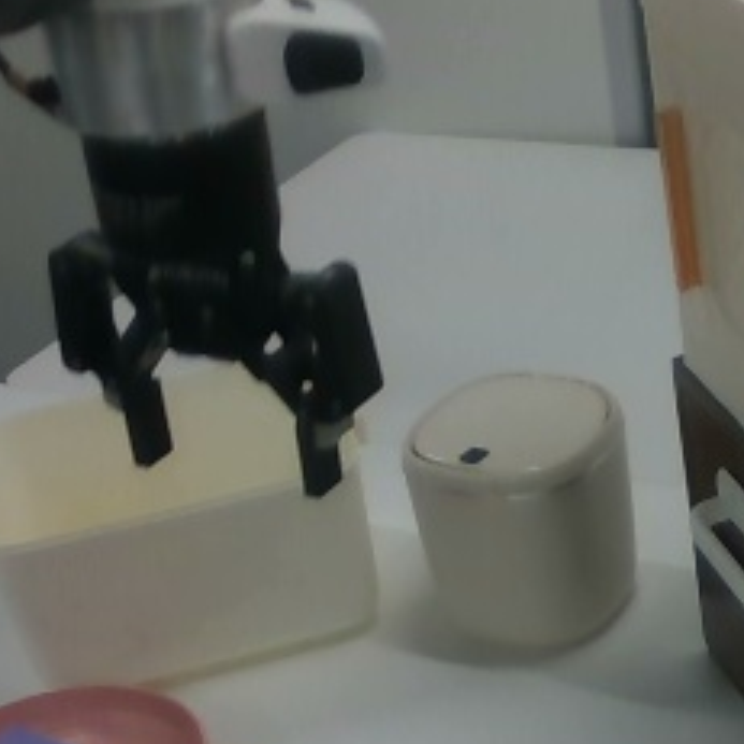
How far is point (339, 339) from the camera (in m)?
0.807
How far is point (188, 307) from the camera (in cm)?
82.8
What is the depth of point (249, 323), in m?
0.819
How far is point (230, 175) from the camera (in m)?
0.780
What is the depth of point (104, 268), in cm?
84.7
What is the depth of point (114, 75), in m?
0.744
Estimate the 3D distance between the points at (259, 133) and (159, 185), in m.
0.047
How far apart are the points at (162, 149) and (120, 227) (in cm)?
3.7
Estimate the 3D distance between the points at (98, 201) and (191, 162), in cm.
5.0
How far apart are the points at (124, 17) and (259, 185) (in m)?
0.090
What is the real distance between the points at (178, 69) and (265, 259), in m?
0.091
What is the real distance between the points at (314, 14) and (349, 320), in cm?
12.3
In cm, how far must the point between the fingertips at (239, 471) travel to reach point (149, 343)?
7.3
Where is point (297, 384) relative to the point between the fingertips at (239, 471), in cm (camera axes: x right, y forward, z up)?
3.4, -5.5, 3.4
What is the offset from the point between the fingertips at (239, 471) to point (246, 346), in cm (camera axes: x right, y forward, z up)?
1.4, -6.2, 4.9
